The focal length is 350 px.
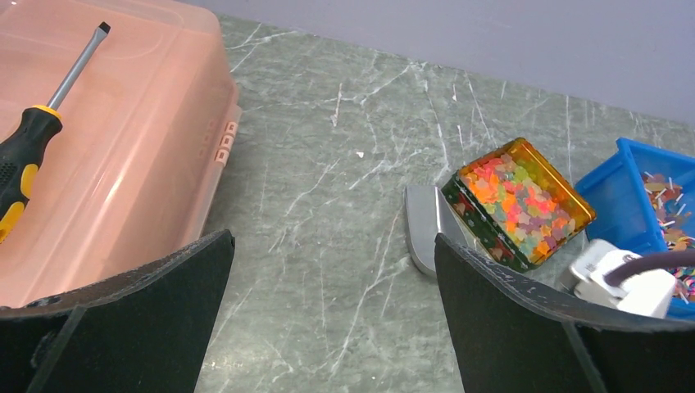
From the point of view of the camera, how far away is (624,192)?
517 millimetres

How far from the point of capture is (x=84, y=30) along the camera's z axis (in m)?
0.288

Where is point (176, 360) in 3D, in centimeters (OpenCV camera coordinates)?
(-4.9, 4.7, 10.1)

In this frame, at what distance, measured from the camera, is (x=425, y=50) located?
0.701m

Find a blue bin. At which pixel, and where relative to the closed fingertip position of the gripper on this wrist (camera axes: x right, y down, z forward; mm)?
(610,191), offset (417, -28, 394)

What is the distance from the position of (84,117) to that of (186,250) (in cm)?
20.7

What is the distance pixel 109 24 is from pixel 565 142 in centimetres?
73.7

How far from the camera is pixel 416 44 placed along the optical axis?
2.269 feet

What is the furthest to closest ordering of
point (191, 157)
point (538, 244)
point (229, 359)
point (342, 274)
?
point (538, 244) → point (342, 274) → point (229, 359) → point (191, 157)

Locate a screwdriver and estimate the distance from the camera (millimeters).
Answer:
(33,147), 215 millimeters

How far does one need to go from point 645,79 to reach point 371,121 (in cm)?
60.3

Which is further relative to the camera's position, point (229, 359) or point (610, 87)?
point (610, 87)

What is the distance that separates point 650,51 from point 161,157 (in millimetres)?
866

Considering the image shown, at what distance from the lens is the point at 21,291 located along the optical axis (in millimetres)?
196

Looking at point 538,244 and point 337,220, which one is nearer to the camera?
point 337,220

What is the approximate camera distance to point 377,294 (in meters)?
0.450

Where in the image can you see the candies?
[524,201]

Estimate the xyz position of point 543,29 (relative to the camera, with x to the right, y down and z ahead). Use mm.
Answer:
(366, -315, 649)

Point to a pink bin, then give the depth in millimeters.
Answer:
[139, 164], 255 millimeters

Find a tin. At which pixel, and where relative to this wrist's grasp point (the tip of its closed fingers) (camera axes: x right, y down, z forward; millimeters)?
[483,237], offset (205, 39, 361)

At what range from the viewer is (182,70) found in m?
0.303

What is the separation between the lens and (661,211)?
1.797 ft
